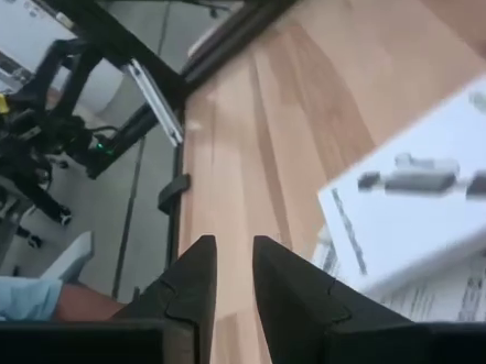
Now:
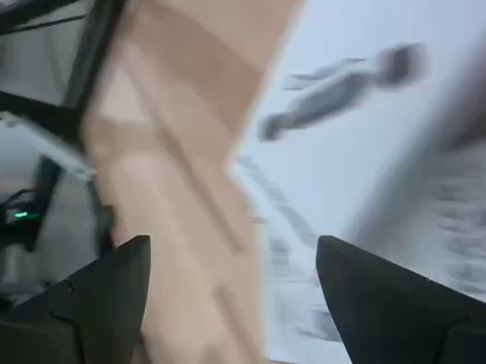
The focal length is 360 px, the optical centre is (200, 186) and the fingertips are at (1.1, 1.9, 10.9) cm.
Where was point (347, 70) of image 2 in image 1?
[452, 170]
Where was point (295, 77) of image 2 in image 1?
[405, 156]
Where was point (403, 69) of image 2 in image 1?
out of view
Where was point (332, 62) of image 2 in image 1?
[439, 157]
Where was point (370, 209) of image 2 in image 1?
[417, 266]
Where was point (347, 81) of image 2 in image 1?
[446, 178]
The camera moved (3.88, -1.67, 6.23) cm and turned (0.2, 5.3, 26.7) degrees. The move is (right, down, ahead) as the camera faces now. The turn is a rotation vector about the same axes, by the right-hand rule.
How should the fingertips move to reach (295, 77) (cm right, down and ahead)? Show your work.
In image 1: (405, 156)
Lens distortion: small
With the camera's turn undone = (405, 156) rotated by (-0.2, -5.3, -26.7) degrees = (331, 81)
Disparity in x = 331 - 295 = 36 px
Pixels from centre = 331 - 200 = 131 px
Depth = (focal length * move right - pixels from centre * move ahead) / disparity = (360 * 3.88 - 131 * 6.23) / 36 = (1396.8 - 816.13) / 36 = 580.67 / 36 = 16.1 cm
Right of the camera = (x - centre x) * depth / focal length = (295 - 200) * 16.1 / 360 = 4.2 cm
Down from the camera = (y - centre y) * depth / focal length = (77 - 186) * 16.1 / 360 = -4.9 cm
Offset = (right, down, depth) - fingertips = (4.2, -4.9, 16.1) - (1.1, 1.9, 10.9) = (3.1, -6.8, 5.2) cm
Between the fingers? no
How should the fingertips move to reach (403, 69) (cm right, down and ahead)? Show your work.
In image 1: out of view, so can't triangulate
Depth by eye: about 11.2 cm
Right of the camera = (x - centre x) * depth / focal length = (403 - 200) * 11.2 / 360 = 6.3 cm
Down from the camera = (y - centre y) * depth / focal length = (69 - 186) * 11.2 / 360 = -3.6 cm
Offset = (right, down, depth) - fingertips = (6.3, -3.6, 11.2) - (1.1, 1.9, 10.9) = (5.2, -5.5, 0.3) cm
Between the fingers? no
